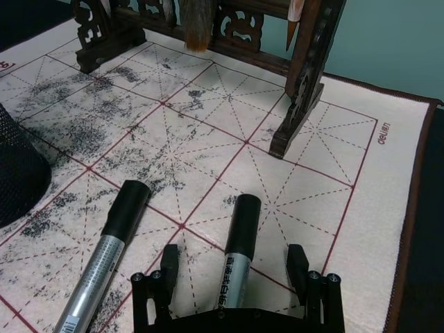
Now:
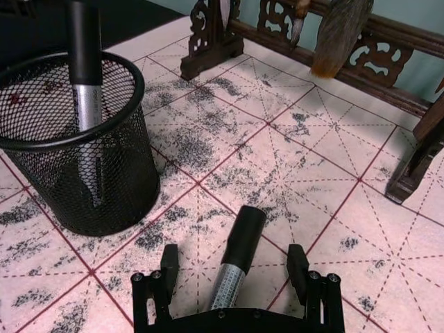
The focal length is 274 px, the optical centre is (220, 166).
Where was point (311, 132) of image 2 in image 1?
[204, 105]
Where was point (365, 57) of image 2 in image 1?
[231, 27]
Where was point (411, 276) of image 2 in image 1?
[283, 219]
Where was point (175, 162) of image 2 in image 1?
[67, 152]
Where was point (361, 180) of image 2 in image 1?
[247, 143]
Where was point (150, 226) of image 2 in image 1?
[37, 215]
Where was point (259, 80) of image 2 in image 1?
[159, 64]
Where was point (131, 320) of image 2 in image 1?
[11, 306]
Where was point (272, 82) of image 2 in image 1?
[172, 65]
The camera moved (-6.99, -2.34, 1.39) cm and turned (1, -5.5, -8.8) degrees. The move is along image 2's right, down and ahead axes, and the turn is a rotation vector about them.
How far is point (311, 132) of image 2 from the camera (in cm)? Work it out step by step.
Same point in image 1: (204, 105)
Lens distortion: small
Without the rotation = (204, 105) rotated by (-1, 5.5, 8.8) degrees = (239, 110)
Shift in x = 239 - 311 = -72 px
Pixels from centre = 239 - 220 = 19 px
Depth = (focal length * move right - pixels from centre * move ahead) / shift = (274 * (-6.99) - 19 * 1.39) / (-72) = (-1915.26 - 26.41) / (-72) = -1941.67 / (-72) = 27.0 cm
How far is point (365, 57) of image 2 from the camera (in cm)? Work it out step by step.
Same point in image 1: (231, 27)
Lens distortion: small
Without the rotation = (231, 27) rotated by (-1, 5.5, 8.8) degrees = (278, 37)
Shift in x = 278 - 365 = -87 px
Pixels from centre = 278 - 220 = 58 px
Depth = (focal length * move right - pixels from centre * move ahead) / shift = (274 * (-6.99) - 58 * 1.39) / (-87) = (-1915.26 - 80.62) / (-87) = -1995.88 / (-87) = 22.9 cm
